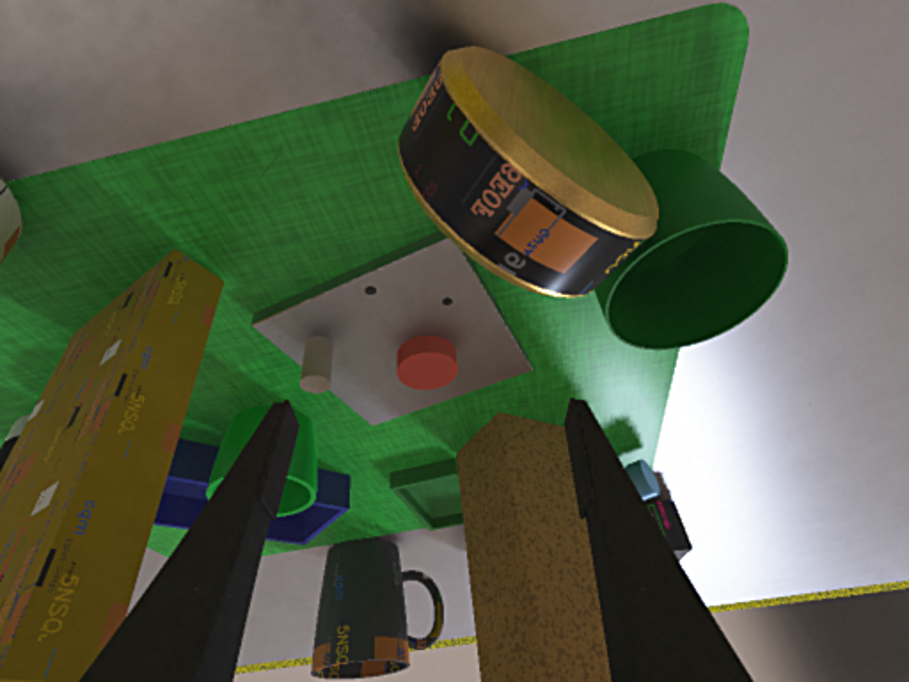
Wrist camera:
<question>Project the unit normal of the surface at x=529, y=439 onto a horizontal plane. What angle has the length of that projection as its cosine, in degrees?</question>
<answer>0 degrees</answer>
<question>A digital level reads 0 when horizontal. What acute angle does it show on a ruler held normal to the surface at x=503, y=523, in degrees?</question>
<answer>0 degrees</answer>
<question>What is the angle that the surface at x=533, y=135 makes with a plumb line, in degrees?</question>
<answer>0 degrees</answer>
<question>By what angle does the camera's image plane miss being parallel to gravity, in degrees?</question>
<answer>41 degrees</answer>
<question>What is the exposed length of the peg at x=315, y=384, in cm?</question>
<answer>2.6cm</answer>
